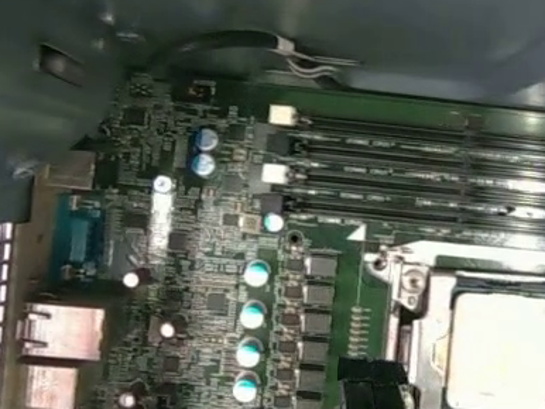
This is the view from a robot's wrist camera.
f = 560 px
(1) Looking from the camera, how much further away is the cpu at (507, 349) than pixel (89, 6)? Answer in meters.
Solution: 0.068
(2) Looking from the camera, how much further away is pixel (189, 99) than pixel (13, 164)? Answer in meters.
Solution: 0.071
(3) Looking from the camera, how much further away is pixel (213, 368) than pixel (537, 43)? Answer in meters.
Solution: 0.087
